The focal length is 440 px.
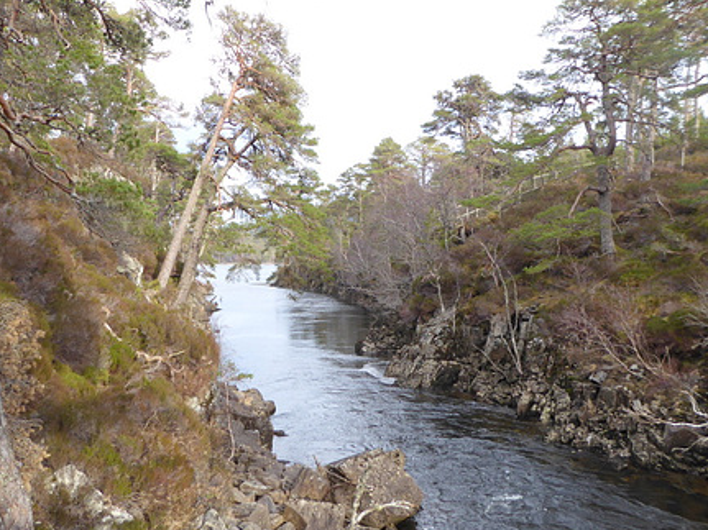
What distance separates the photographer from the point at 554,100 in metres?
20.8

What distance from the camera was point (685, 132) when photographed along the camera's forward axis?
23.3 metres

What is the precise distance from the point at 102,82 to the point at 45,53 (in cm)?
97

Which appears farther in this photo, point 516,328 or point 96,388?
point 516,328

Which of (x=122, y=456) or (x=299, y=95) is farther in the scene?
(x=299, y=95)

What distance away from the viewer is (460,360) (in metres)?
22.3

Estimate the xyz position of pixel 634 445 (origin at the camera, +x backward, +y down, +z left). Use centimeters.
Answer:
(-1354, 513, -789)

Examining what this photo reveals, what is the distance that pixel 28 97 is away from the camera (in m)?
7.27

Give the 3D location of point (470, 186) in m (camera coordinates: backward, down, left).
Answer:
(-32.03, -5.56, -7.98)

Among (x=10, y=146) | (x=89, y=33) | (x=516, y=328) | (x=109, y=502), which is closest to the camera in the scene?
(x=109, y=502)

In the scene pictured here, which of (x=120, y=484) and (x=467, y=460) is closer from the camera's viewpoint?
(x=120, y=484)

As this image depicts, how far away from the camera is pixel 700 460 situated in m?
12.5

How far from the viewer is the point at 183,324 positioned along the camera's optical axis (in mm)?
12372

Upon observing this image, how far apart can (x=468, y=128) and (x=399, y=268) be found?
48.1ft

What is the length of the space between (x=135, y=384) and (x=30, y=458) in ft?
11.5

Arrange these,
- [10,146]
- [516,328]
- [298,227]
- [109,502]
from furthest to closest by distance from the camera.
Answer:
[516,328] > [298,227] > [10,146] > [109,502]

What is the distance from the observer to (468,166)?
36.0m

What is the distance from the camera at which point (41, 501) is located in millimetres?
4625

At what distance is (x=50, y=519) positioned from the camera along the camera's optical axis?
4644mm

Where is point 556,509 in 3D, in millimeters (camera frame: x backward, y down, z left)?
(-11120, 5794, -4707)

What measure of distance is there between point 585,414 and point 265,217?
12.8 m

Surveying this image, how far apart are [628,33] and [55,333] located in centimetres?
2267

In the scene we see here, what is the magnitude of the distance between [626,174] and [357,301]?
92.8 ft
